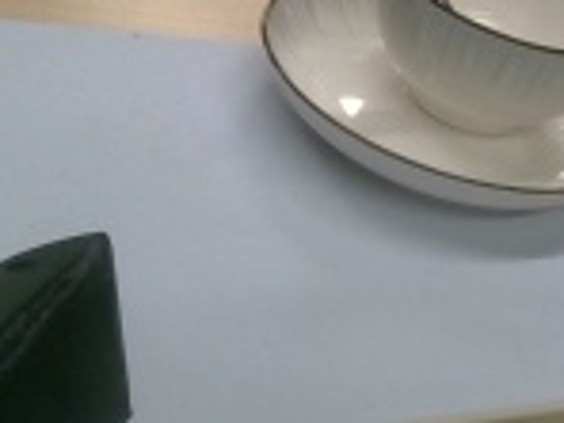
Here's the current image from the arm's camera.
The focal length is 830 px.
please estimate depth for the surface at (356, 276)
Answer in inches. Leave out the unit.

11.7

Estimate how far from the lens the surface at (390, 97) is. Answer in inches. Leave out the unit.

15.1

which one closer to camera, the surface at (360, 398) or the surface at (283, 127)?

surface at (360, 398)

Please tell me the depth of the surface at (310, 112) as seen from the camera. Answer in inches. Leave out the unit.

12.8

